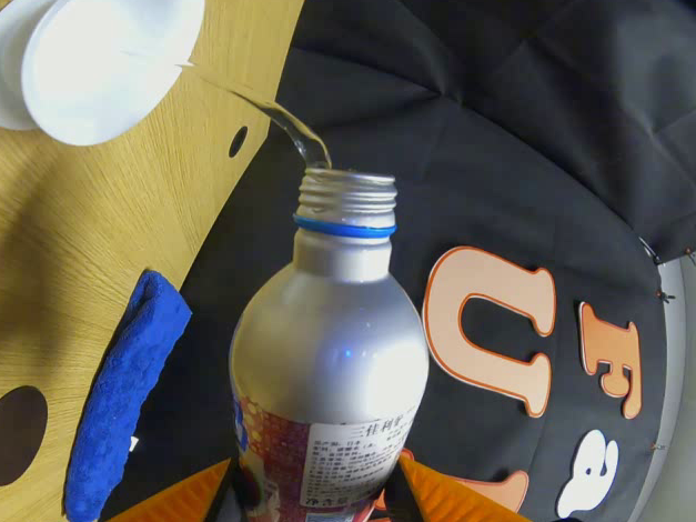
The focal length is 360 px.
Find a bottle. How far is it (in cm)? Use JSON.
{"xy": [329, 358], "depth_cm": 7.9}
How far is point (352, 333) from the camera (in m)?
0.080
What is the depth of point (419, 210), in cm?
55.7
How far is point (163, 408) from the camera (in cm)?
43.5
